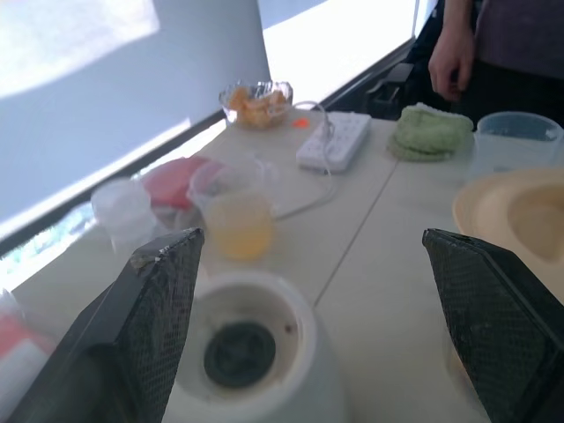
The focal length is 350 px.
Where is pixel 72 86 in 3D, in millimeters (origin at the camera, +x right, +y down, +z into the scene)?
(-388, -235, 638)

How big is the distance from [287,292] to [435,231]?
0.464 ft

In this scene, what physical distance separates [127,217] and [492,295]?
36.6 cm

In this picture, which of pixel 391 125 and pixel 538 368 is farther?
pixel 391 125

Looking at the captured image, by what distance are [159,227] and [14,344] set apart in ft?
0.65

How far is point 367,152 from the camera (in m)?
0.62

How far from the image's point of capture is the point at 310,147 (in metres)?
0.60

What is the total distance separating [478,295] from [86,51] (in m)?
0.77

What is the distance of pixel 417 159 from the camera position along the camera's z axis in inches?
22.76

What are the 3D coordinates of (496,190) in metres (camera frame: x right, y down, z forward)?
(0.146, -0.015, 0.232)

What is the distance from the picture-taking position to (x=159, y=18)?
0.74 metres

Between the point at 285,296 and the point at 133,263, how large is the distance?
16.1 cm

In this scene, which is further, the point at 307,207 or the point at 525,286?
the point at 307,207

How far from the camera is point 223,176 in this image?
1.481 ft

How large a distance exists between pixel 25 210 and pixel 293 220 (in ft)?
1.68

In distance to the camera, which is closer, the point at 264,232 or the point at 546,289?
the point at 546,289

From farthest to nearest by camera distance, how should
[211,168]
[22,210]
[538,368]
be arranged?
[22,210], [211,168], [538,368]

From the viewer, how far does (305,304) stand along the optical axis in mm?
214

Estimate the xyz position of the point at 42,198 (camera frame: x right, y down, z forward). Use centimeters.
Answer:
(-45.5, -2.7, 65.4)

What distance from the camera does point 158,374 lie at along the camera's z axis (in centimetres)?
6.9

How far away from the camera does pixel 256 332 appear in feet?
0.74

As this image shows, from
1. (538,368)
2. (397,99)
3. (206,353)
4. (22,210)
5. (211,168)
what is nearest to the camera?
(538,368)

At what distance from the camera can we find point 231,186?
43.1 centimetres
